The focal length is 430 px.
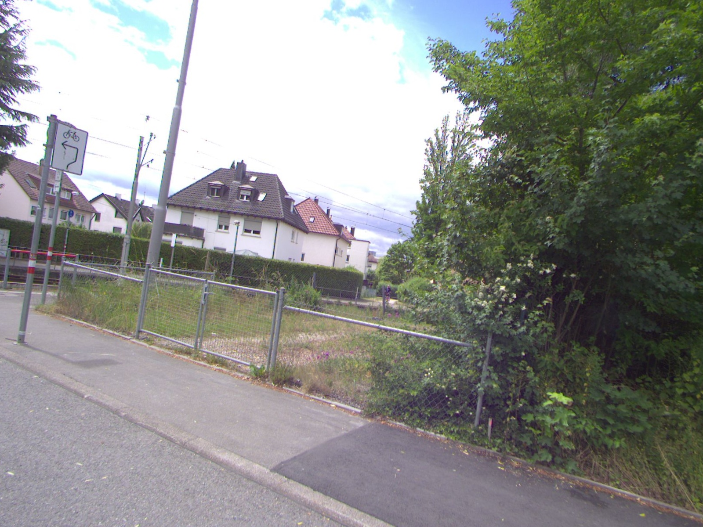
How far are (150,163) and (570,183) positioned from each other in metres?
19.5

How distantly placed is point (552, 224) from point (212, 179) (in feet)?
146

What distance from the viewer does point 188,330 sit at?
8.01 m

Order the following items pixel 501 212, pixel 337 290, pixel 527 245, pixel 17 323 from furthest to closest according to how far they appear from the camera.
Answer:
pixel 337 290, pixel 17 323, pixel 501 212, pixel 527 245

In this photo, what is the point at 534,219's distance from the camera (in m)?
4.42

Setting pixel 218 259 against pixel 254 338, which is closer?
pixel 254 338

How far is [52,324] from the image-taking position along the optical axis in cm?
762

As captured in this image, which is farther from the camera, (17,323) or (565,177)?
(17,323)

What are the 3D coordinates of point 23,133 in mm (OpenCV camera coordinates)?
(-16313, -6193, 21882)

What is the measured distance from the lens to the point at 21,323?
7457mm

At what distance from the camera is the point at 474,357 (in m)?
4.10

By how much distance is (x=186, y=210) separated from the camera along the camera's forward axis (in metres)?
41.6

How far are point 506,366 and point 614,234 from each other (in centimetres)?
156

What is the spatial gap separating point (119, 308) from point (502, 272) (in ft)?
23.6

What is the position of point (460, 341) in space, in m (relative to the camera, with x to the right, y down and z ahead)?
(1.22, 0.84, 4.83)

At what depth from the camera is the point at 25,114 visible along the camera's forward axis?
2346 centimetres

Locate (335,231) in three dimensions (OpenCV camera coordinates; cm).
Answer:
(-199, -390, 5499)

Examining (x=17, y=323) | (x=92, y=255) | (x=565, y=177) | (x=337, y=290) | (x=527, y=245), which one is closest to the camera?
(x=565, y=177)

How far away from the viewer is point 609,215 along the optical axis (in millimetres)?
3994

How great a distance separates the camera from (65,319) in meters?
8.12

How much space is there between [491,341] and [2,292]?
12.6 metres

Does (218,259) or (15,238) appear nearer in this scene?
(15,238)

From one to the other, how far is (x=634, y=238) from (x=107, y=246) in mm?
26854
